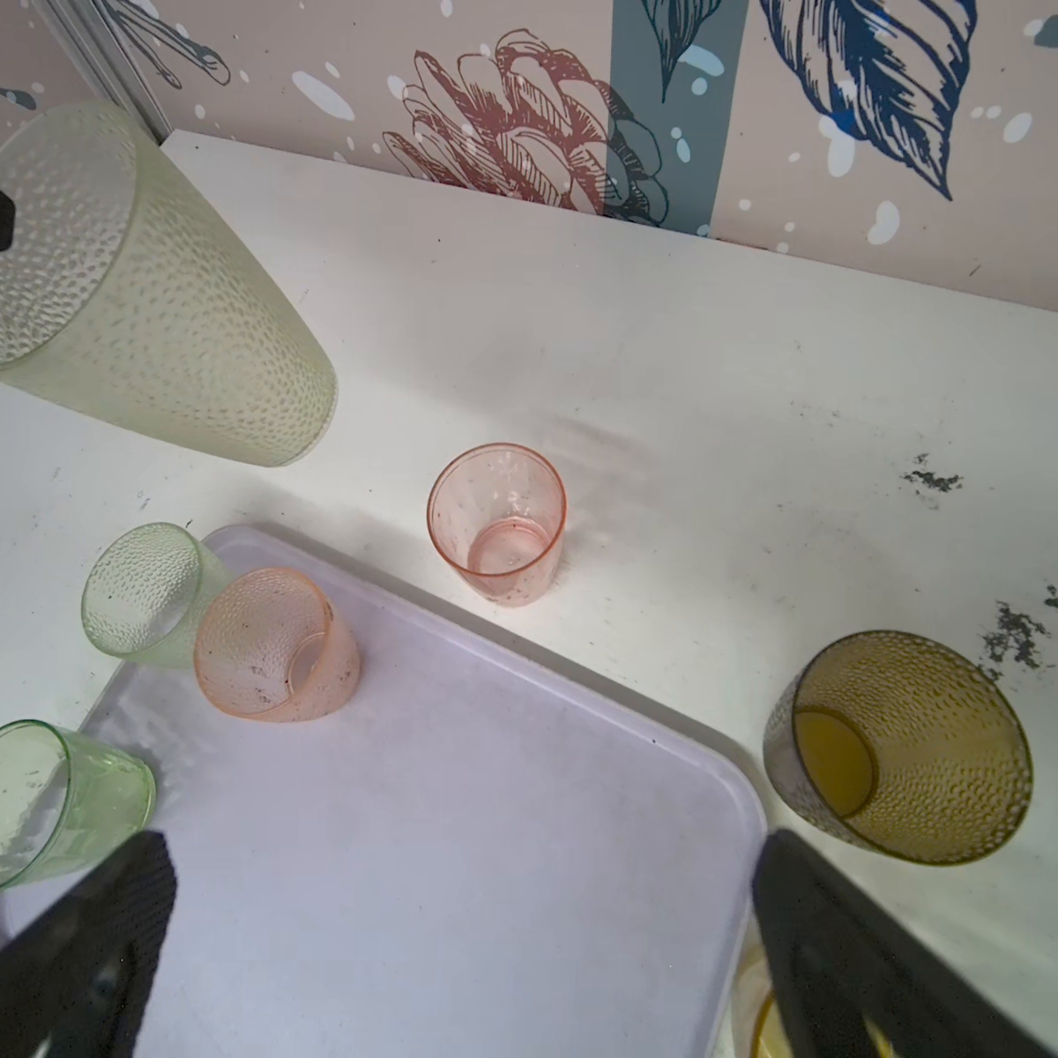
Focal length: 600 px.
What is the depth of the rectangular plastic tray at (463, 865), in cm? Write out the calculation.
Real span ≈ 33.7 cm
Opposite edges: (160, 792), (753, 792)
Apparent span = 753 − 160 = 593 px
Depth = focal length × real span / apparent span = 600 × 33.7 / 593 = 34.1 cm
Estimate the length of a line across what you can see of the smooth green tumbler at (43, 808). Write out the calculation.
Real span ≈ 7.7 cm
Opposite edges: (23, 720), (59, 873)
Apparent span = √((59 − 23)² + (873 − 720)²) = 157 px
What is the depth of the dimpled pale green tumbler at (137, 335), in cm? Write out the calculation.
Real span ≈ 7.0 cm
Opposite edges: (104, 419), (195, 190)
Apparent span = √((195 − 104)² + (419 − 190)²) = 246 px
Depth = focal length × real span / apparent span = 600 × 7.0 / 246 = 17.1 cm
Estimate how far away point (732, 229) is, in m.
0.458
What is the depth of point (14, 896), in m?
0.353
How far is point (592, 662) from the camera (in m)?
0.345
